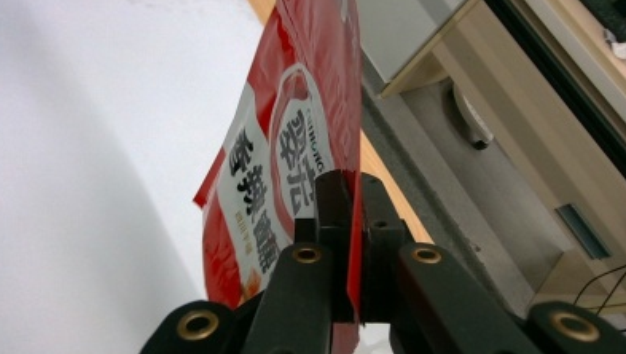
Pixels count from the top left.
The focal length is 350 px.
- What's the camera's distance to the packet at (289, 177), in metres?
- 0.150 m
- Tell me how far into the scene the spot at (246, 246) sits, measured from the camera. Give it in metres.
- 0.184 m
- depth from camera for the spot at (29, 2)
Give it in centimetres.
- 38.6 cm
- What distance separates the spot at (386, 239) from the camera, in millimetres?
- 77 mm
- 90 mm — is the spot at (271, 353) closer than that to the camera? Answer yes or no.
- yes
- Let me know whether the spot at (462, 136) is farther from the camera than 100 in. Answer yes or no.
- no
